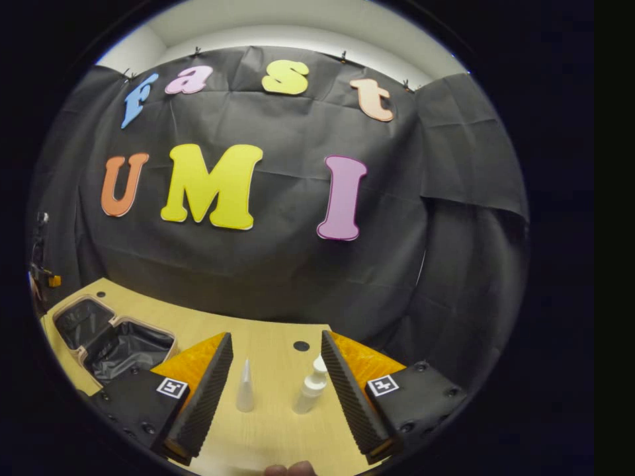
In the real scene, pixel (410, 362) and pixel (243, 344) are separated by 83.4 cm, point to point.
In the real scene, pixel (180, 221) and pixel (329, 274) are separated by 62.1 cm, point to point.
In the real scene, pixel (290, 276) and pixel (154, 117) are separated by 102.8 cm, point to point.
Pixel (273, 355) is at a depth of 58.6 cm.
